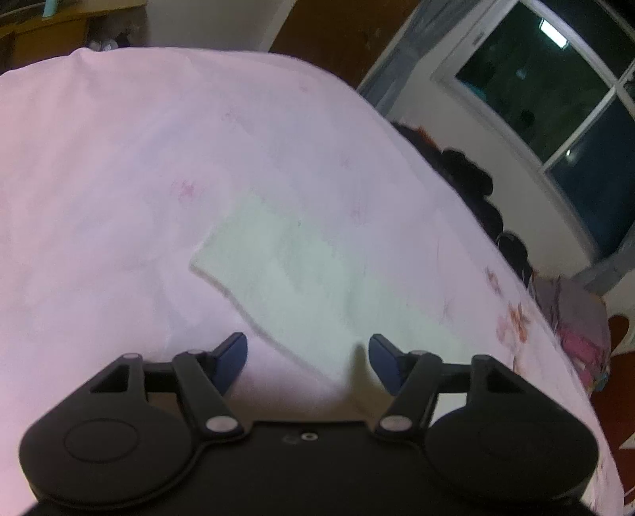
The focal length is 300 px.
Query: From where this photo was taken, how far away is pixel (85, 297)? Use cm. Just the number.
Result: 10.9
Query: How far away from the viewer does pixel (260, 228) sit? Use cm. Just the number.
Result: 18.8
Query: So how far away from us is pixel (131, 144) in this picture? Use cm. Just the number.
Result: 16.4
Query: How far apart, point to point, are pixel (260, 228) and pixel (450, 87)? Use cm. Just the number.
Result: 191.1
